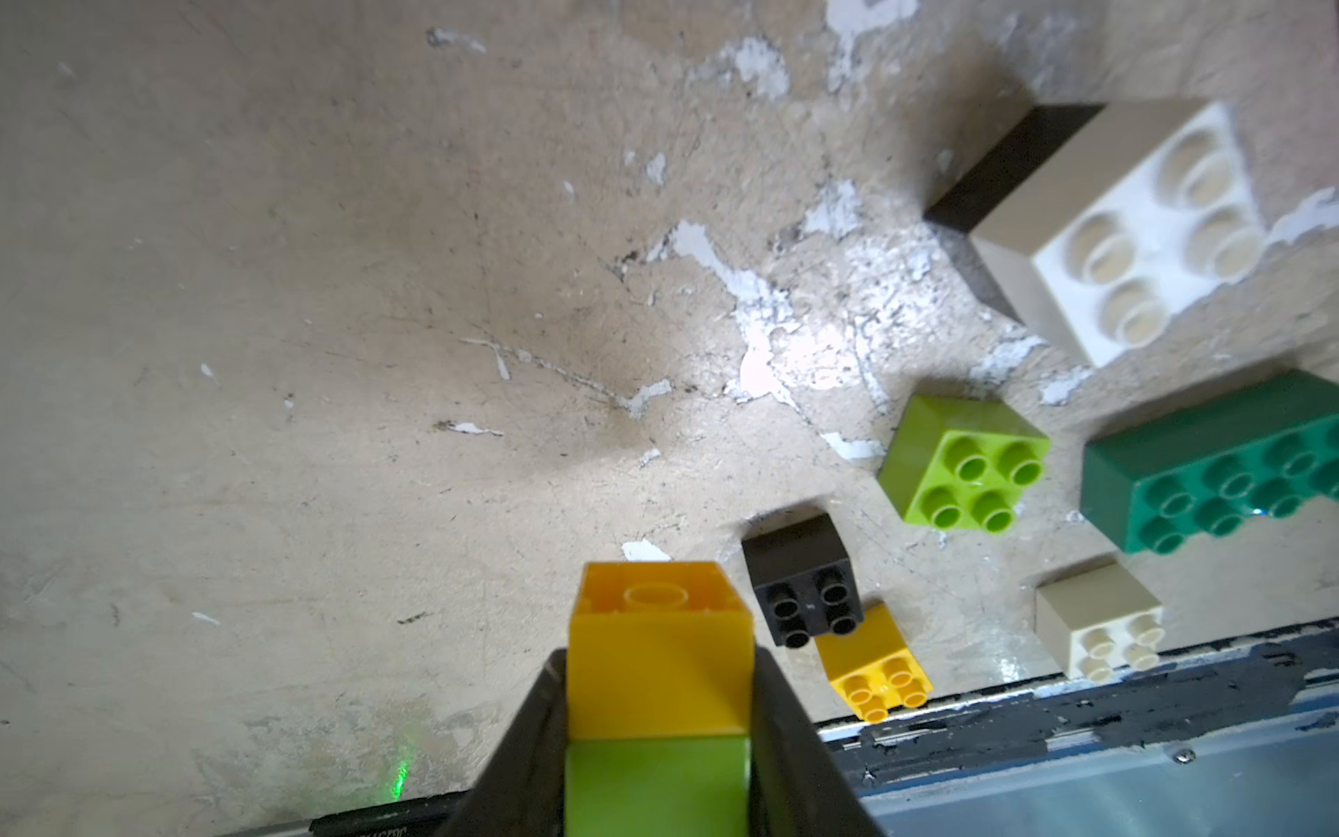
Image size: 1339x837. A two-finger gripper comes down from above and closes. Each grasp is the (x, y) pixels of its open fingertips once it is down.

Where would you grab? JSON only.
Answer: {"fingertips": [[725, 593], [873, 545]]}

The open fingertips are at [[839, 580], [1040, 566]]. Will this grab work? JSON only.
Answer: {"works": false, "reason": "misses"}

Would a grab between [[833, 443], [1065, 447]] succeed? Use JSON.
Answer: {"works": true}

